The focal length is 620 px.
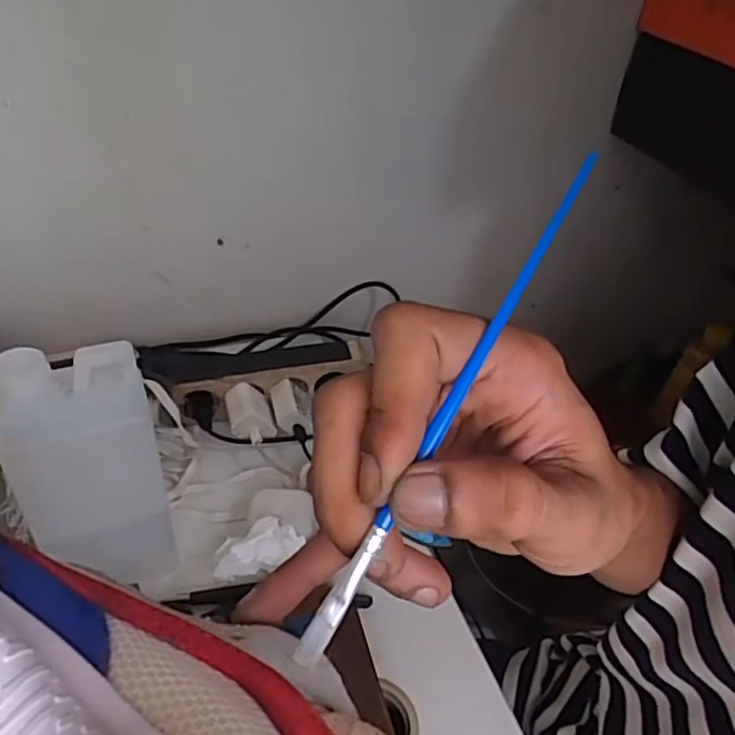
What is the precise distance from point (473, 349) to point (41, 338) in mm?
650

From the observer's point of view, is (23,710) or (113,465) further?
(113,465)

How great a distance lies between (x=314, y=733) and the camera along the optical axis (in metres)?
0.134

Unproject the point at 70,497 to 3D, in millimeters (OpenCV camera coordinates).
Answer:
(-189, 83, 405)

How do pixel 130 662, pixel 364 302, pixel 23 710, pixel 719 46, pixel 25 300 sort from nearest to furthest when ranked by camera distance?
pixel 23 710, pixel 130 662, pixel 719 46, pixel 25 300, pixel 364 302

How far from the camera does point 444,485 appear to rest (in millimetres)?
159

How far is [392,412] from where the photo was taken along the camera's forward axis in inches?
6.41

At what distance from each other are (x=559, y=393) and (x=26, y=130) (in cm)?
54.5

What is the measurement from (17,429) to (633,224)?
83.4 cm

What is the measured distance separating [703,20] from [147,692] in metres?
0.731

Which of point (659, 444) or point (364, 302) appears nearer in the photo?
point (659, 444)

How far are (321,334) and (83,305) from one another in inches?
10.41

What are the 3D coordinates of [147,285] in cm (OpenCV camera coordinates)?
(-23.3, -8.6, 67.8)

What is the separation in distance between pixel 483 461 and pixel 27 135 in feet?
1.820

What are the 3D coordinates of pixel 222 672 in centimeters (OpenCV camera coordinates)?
(-3.3, 6.9, 14.2)

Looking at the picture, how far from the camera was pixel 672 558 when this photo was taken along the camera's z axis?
33.5cm

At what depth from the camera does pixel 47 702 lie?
0.107 m

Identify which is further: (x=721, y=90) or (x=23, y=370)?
(x=721, y=90)

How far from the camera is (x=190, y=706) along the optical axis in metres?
0.127

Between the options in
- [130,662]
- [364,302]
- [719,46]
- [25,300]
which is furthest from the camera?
[364,302]

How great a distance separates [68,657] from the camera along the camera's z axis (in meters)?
0.122

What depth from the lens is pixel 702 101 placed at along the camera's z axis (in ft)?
2.134

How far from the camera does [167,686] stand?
0.129 meters
